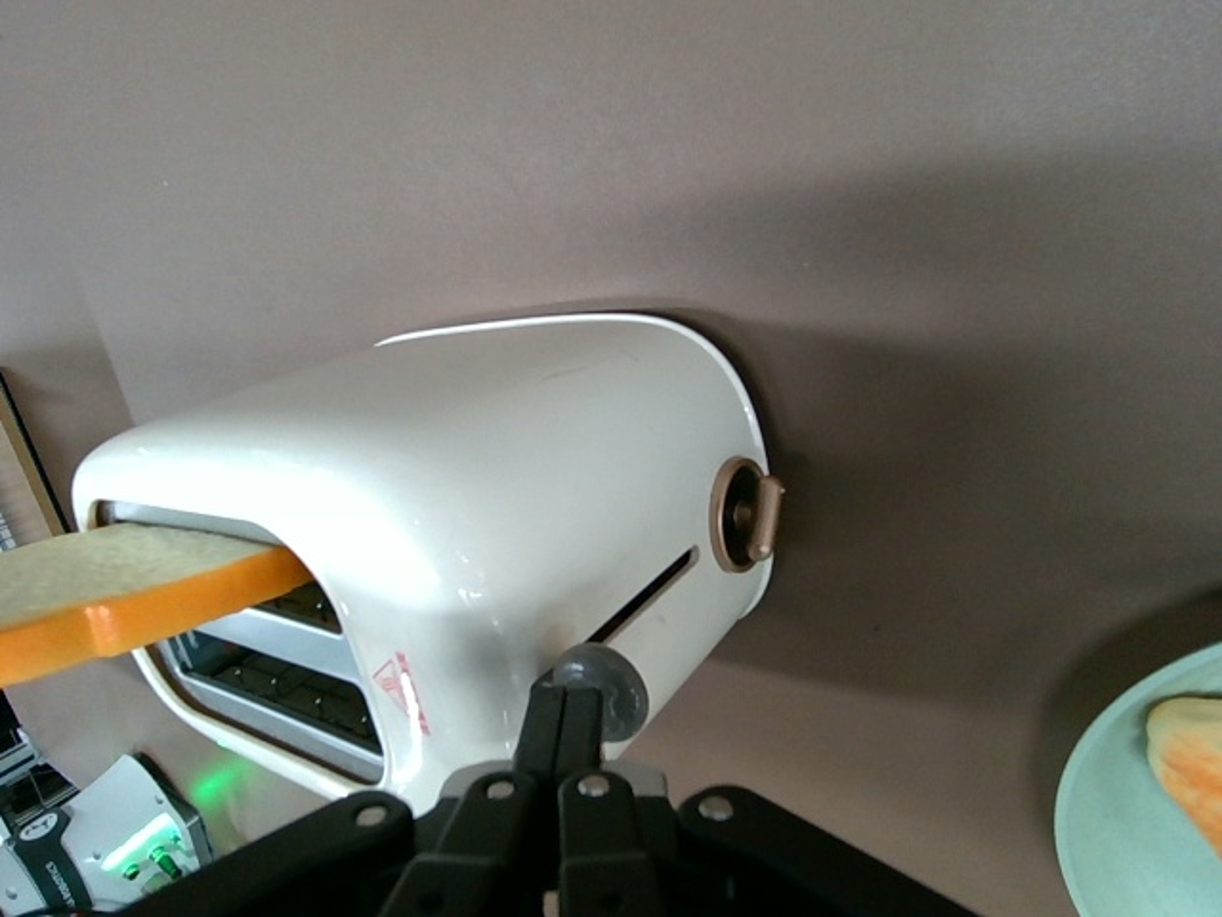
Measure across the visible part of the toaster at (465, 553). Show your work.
Physical size ≈ 25.7 cm
Edges: (140, 667), (762, 449)
Apparent size = √((762 - 140)² + (667 - 449)²) = 659 px
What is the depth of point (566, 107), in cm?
28.3
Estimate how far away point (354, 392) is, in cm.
22.8
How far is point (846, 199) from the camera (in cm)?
23.8
